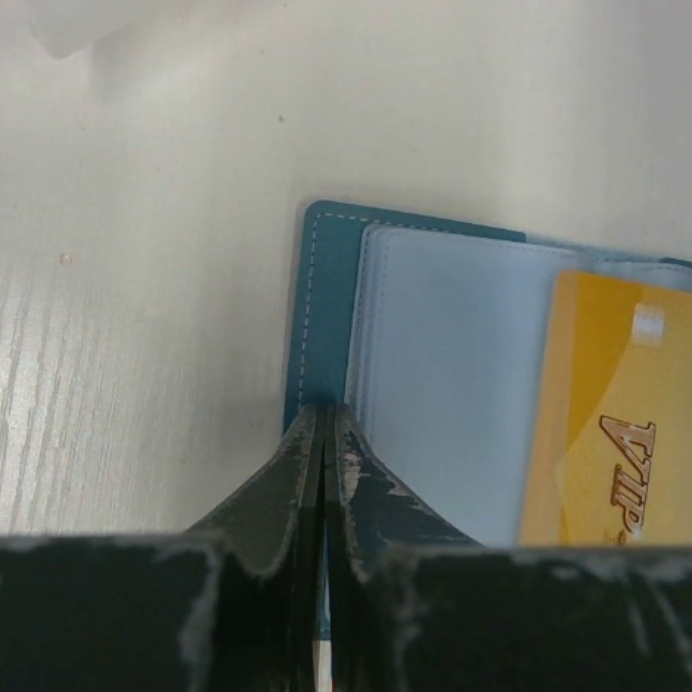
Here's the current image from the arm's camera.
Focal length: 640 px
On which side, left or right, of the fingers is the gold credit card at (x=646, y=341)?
right
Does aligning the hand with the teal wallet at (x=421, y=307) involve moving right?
yes
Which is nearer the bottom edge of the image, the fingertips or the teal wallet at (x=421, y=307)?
the fingertips
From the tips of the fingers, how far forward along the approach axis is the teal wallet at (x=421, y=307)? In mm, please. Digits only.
21
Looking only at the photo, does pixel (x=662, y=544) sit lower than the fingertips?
yes
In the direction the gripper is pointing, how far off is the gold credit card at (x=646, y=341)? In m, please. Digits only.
0.019
